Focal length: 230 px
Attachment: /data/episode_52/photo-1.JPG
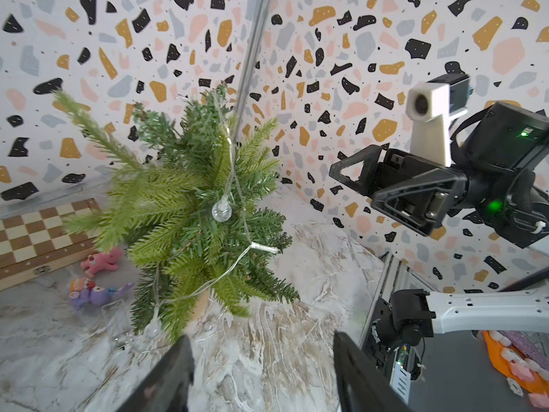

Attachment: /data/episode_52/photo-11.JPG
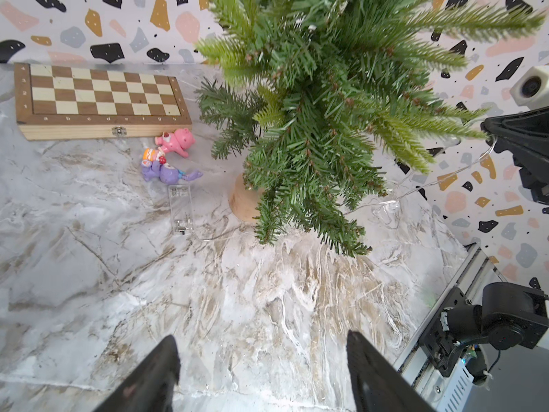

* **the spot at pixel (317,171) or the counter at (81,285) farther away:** The counter at (81,285).
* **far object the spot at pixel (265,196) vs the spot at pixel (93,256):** The spot at pixel (93,256).
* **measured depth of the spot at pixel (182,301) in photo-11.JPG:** 31.0 centimeters.
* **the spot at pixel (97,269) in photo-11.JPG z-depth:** 28.7 centimeters.
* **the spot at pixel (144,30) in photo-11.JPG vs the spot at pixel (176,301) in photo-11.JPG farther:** The spot at pixel (144,30) in photo-11.JPG.
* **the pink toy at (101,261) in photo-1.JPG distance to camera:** 41.9 centimeters.
